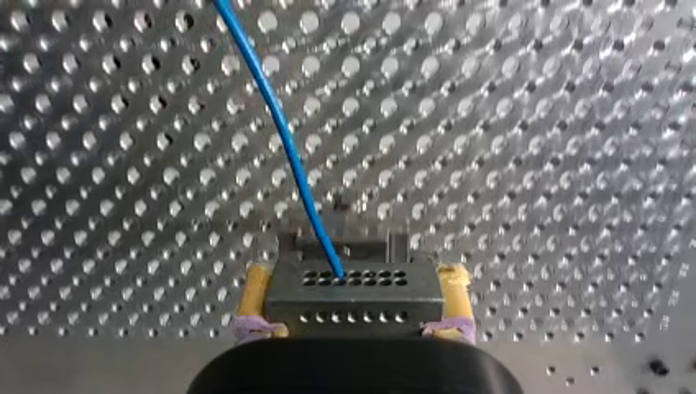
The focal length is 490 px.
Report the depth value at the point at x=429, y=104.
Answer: 0.254 m
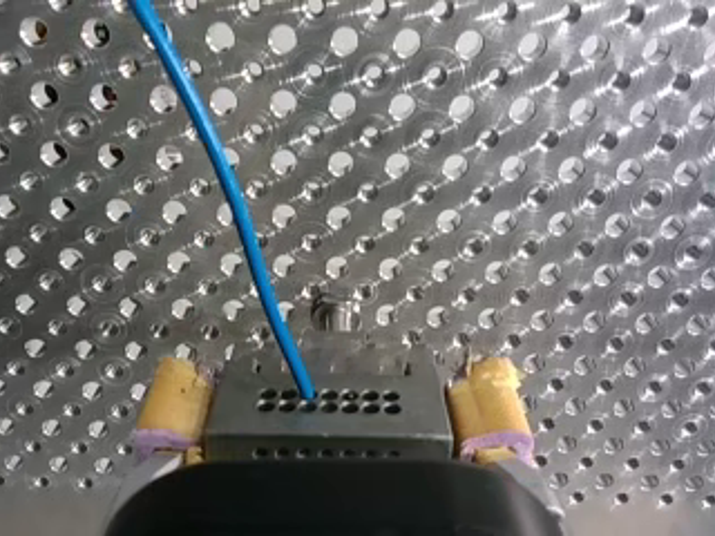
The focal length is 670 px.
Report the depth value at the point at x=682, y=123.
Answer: 0.233 m
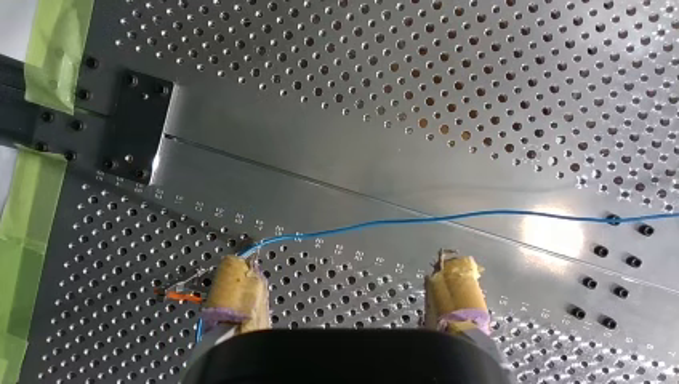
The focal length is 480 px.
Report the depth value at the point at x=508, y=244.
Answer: 0.443 m
